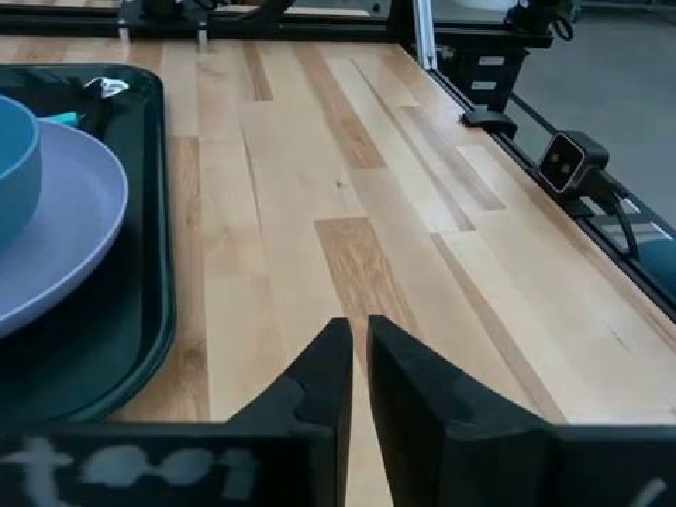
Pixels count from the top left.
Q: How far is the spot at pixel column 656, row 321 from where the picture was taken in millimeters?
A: 329 mm
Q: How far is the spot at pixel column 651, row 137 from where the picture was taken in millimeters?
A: 2859 mm
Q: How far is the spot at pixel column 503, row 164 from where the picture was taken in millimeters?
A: 479 mm
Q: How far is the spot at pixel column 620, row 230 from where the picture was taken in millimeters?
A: 408 mm
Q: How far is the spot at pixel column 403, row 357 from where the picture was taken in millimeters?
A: 81 mm
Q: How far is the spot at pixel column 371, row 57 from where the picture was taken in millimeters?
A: 688 mm
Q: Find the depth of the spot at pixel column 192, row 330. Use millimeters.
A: 276 mm
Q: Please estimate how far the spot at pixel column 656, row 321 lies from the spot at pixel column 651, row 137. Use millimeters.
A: 3140 mm
